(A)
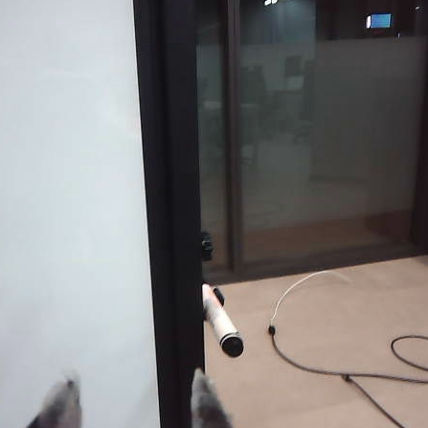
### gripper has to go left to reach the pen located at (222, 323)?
no

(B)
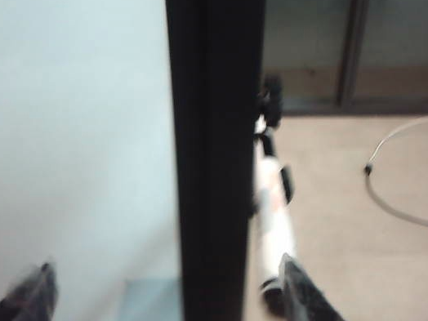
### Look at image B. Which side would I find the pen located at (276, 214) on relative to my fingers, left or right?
right

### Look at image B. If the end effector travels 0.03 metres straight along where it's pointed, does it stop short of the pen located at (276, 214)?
yes

